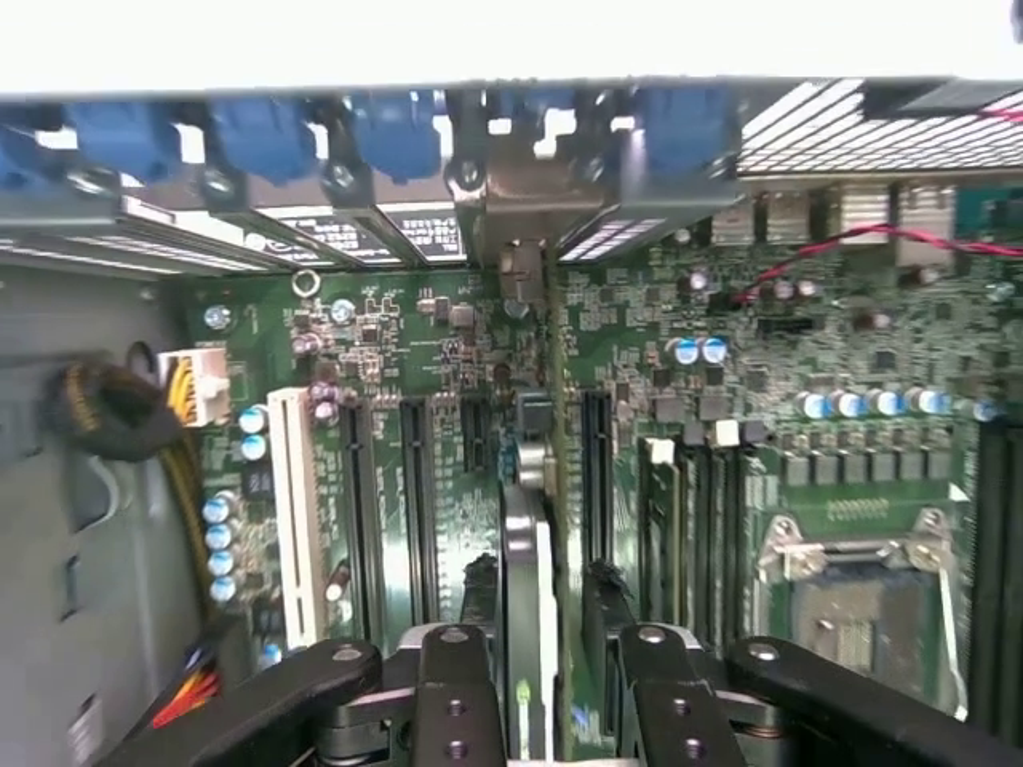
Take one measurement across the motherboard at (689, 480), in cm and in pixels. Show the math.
Physical size ≈ 27.1 cm
Opposite edges: (207, 534), (980, 449)
Apparent size = √((980 - 207)² + (534 - 449)²) = 778 px
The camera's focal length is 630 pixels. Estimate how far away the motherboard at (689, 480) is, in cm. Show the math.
Depth = focal length · physical size / apparent size = 630 · 27.1 / 778 = 21.9 cm
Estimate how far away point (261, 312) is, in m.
0.209
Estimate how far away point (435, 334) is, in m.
0.213
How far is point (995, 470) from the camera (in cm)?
22.5
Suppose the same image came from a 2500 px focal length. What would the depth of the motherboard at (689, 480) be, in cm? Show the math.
Depth = focal length · physical size / apparent size = 2500 · 27.1 / 778 = 87.1 cm
